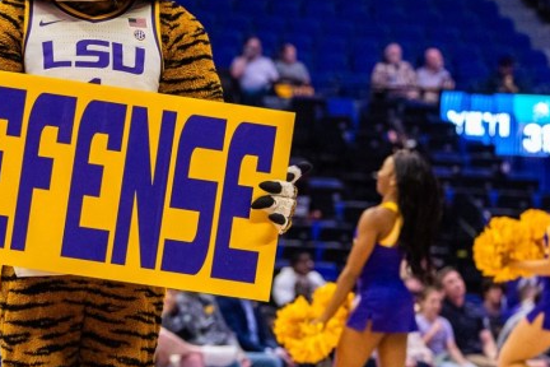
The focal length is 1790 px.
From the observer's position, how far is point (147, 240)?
4436mm

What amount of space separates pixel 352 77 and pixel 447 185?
291 cm

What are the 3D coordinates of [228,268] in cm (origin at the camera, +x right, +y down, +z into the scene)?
(-12, 21, 450)

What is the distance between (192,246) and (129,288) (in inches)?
7.7

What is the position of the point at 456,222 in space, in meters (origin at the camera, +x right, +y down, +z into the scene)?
(1.71, 0.37, 17.06)

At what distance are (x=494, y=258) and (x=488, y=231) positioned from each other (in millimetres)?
178

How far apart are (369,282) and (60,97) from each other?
420 cm

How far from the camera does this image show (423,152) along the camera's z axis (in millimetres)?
18565

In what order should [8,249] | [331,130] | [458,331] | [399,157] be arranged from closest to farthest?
[8,249], [399,157], [458,331], [331,130]

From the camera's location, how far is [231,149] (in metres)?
4.51

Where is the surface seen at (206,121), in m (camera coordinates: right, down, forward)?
(-0.17, -0.15, 4.50)

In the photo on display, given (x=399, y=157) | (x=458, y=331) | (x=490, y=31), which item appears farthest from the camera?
(x=490, y=31)

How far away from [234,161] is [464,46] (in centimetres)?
1792

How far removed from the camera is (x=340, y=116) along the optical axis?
18.1m

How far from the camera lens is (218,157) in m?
4.50

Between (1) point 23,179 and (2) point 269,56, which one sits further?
(2) point 269,56

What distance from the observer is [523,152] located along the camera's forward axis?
66.0 ft

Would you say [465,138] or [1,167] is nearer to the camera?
[1,167]

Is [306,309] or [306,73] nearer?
[306,309]

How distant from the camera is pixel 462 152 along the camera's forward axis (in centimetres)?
1950

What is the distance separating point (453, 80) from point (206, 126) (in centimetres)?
1616

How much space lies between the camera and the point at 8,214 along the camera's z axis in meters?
4.42

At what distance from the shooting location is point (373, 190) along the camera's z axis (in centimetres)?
1728
